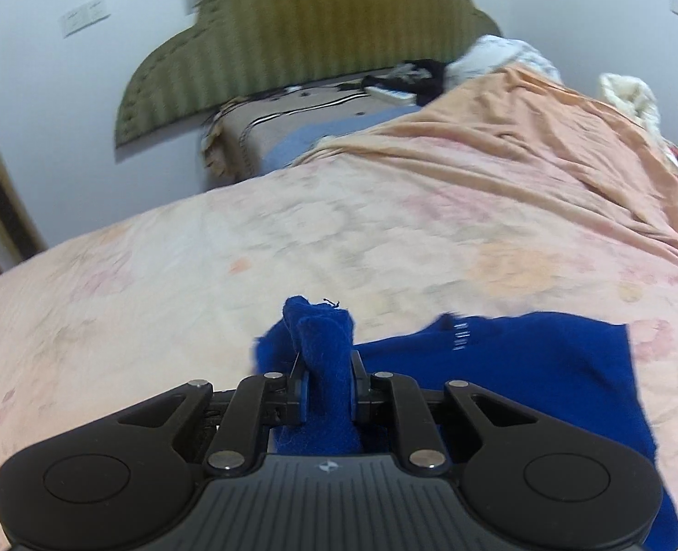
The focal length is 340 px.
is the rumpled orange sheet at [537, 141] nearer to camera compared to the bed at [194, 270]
no
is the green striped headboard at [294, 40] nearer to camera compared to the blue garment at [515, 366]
no
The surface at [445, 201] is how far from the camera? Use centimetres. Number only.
44.0
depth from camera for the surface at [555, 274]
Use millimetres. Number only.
323
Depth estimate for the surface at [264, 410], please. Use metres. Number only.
0.083
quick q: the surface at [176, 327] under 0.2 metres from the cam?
no
